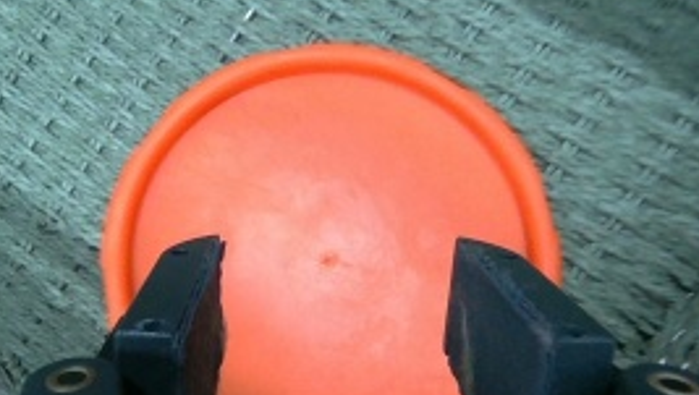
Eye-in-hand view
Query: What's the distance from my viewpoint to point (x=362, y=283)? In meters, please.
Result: Somewhere near 0.196 m.
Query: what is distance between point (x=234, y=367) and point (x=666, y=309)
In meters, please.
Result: Around 0.148 m.
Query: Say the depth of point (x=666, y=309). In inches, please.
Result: Looks like 8.0 in.
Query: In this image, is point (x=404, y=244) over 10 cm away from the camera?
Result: Yes.
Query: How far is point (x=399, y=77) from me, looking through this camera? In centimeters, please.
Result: Estimated at 19.7 cm.
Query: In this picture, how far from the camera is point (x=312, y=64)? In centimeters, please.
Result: 19.8 cm.
